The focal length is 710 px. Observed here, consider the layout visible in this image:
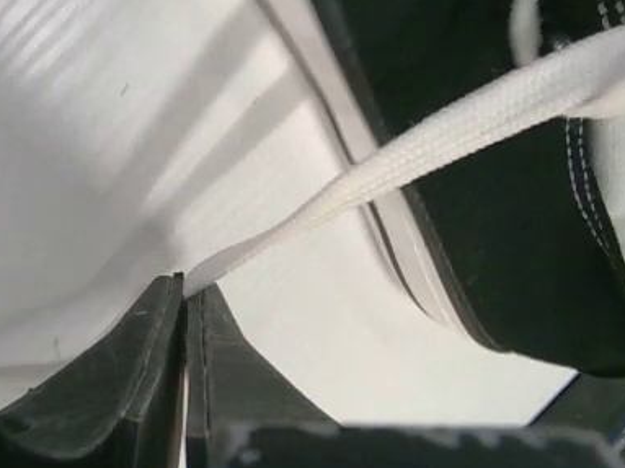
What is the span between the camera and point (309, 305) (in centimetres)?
19.2

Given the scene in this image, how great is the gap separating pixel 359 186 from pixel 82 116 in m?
0.054

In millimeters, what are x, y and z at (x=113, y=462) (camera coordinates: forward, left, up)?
(58, 17, -19)

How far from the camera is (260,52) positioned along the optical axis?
0.147m

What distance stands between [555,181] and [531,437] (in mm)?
131

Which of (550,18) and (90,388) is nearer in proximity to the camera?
(90,388)

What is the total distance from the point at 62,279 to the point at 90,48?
50 mm

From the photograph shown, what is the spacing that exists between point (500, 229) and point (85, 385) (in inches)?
4.16

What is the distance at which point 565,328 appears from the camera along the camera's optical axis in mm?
183

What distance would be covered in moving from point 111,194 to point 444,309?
9.7 cm

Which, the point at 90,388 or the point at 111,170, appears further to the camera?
the point at 111,170

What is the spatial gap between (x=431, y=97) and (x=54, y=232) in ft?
0.260

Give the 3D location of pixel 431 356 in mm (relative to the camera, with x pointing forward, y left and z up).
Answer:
(237, -37, -39)

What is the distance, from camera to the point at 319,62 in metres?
0.142

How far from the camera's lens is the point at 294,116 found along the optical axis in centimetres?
15.9

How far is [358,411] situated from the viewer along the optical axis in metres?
0.229

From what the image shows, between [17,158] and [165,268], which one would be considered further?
[165,268]

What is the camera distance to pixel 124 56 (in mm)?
130

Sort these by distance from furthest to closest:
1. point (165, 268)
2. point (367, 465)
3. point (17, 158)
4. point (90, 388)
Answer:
1. point (165, 268)
2. point (17, 158)
3. point (90, 388)
4. point (367, 465)

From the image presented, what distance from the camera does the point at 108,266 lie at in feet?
0.492

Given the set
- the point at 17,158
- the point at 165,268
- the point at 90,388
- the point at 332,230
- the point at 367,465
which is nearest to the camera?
the point at 367,465

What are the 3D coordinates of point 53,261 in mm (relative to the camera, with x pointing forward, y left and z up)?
(142, 54, -6)

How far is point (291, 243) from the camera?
0.177 m
